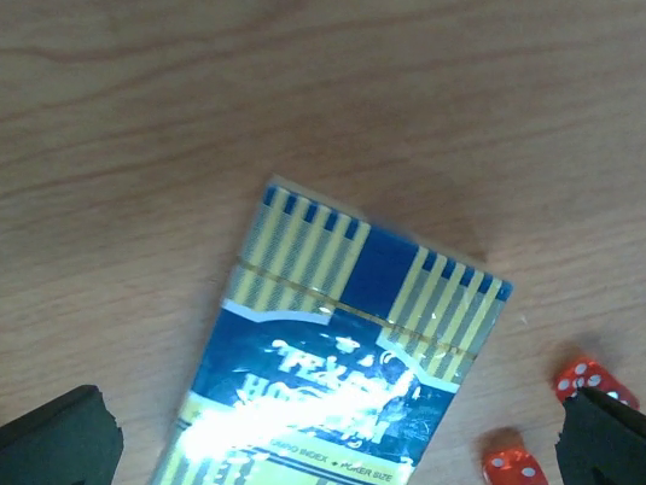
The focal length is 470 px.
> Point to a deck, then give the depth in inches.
(331, 402), 4.7 in
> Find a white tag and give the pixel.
I can't spot any white tag.
